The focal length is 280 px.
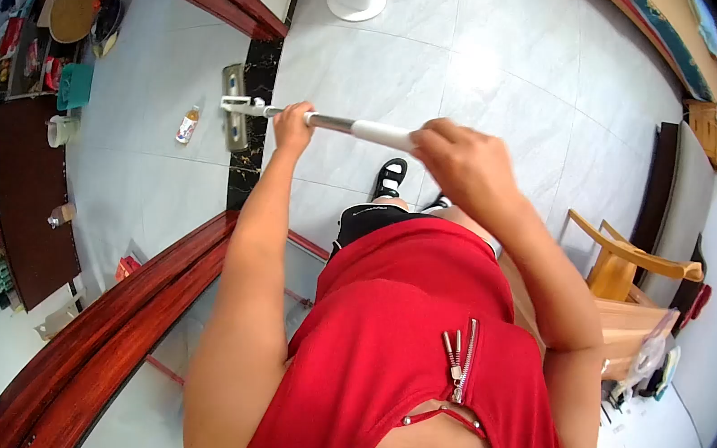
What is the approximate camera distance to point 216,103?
3.815ft

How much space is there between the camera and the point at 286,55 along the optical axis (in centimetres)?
110.1

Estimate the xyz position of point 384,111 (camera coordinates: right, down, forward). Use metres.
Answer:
(0.121, -0.502, 1.161)

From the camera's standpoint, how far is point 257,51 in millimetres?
1092

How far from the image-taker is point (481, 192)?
0.234 m

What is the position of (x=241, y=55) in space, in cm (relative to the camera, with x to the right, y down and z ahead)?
(-57.0, -84.3, 109.8)

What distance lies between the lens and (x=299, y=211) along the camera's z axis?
4.361 feet

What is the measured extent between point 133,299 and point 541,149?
1856 millimetres

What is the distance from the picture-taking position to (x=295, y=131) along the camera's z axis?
48.8 centimetres

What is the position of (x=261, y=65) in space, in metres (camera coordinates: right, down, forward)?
(-0.459, -0.774, 1.127)

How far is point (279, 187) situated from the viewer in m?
0.428

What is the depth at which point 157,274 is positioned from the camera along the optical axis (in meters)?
0.744

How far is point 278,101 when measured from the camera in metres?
1.168

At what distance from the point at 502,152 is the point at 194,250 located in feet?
3.399

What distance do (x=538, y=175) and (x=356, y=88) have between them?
3.438ft

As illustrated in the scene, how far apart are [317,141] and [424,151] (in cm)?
105.1
